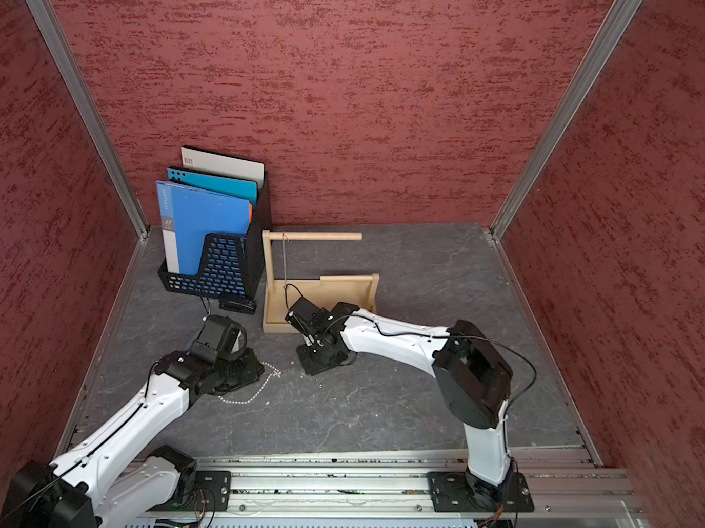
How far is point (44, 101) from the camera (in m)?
0.800
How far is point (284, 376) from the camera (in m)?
0.915
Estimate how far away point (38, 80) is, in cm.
78.2
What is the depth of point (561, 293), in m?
0.972
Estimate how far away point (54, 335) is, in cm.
83.5
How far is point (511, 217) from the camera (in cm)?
119.8
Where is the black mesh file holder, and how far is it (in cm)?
(234, 270), 94.2 cm
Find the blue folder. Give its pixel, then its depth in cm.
(188, 214), 90.2 cm
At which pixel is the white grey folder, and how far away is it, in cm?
(208, 162), 100.1 cm
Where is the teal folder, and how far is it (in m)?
(236, 188), 0.931 m
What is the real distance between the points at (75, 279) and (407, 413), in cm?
85.6
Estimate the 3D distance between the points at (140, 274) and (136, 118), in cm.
45.4
